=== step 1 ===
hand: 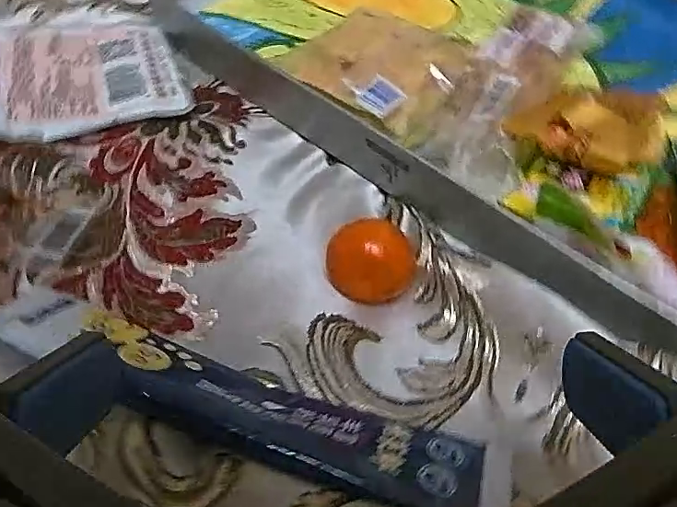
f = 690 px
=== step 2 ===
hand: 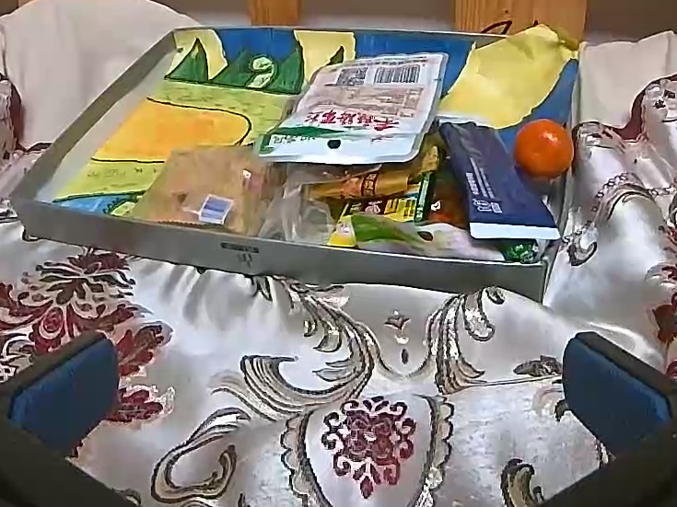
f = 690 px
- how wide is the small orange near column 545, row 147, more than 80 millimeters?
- no
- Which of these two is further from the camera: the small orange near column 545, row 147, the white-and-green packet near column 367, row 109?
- the white-and-green packet
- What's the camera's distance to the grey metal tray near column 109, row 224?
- 412 millimeters
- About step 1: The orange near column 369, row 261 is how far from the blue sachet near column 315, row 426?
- 78 millimeters
